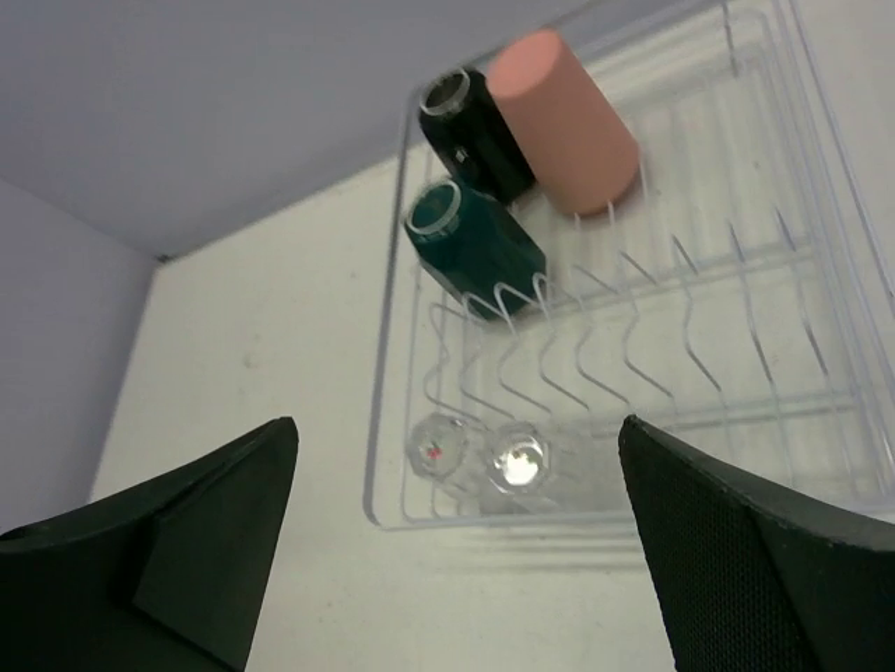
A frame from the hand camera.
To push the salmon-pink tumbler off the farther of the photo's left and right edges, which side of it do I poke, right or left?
Right

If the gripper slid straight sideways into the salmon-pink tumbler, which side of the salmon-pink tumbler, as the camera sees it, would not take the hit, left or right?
Right

